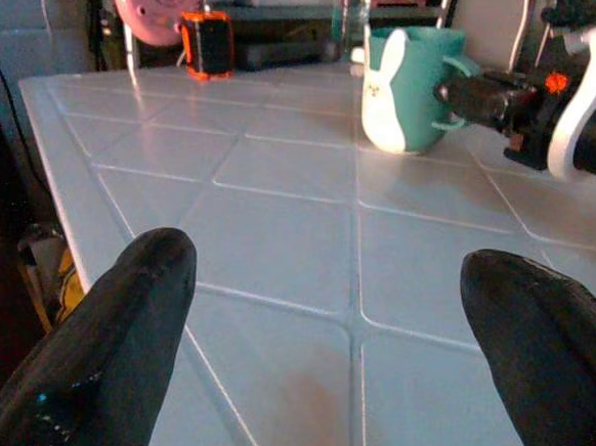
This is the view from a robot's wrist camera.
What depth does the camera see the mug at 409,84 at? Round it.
The estimated depth of the mug at 409,84 from the camera is 32 cm.
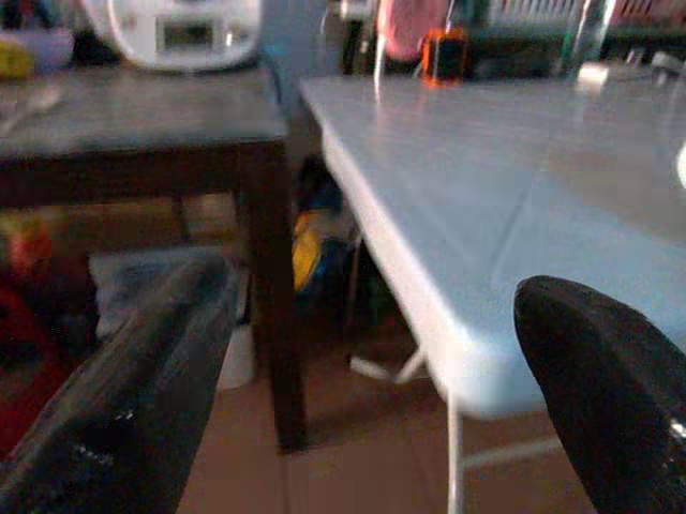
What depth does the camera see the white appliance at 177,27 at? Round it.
The estimated depth of the white appliance at 177,27 from the camera is 81 cm.
